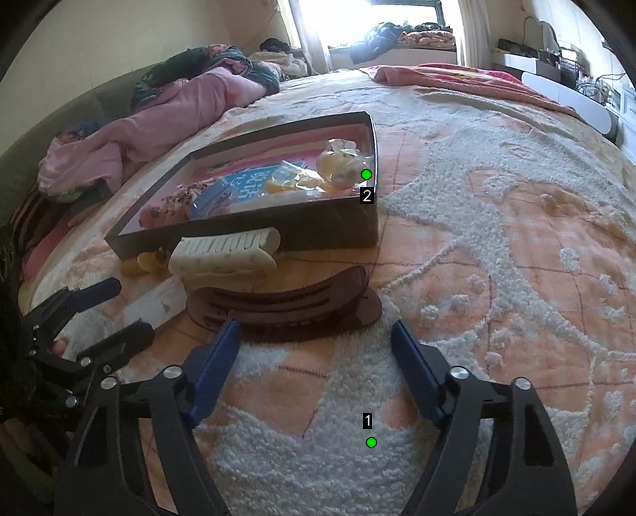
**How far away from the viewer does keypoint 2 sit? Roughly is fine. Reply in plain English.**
The distance between the camera and keypoint 2 comes out to 19 centimetres.

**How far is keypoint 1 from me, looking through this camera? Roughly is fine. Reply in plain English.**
The distance from the camera to keypoint 1 is 7 centimetres.

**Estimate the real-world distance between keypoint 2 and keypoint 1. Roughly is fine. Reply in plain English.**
The direct distance between keypoint 2 and keypoint 1 works out to 18 centimetres.

